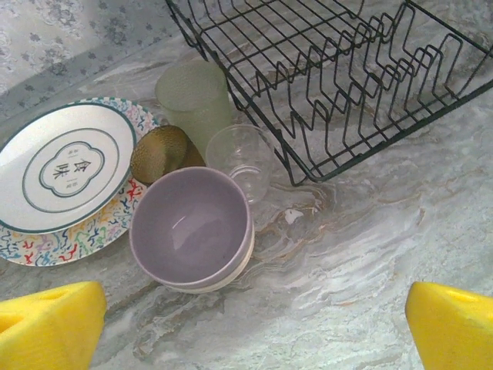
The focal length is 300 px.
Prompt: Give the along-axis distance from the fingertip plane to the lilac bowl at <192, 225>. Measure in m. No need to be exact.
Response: about 0.21 m

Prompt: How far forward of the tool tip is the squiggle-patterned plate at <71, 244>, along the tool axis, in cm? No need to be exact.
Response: about 22 cm

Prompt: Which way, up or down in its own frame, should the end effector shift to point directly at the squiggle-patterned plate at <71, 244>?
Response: down

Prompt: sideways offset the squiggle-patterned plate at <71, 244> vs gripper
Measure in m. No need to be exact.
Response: 0.22 m to the left

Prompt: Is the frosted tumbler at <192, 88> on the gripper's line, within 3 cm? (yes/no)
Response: no

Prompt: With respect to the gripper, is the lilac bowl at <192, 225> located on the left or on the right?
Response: left

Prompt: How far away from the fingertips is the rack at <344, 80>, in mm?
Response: about 446 mm

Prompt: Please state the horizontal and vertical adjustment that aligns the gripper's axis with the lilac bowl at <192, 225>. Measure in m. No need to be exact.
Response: 0.07 m to the left, 0.11 m down

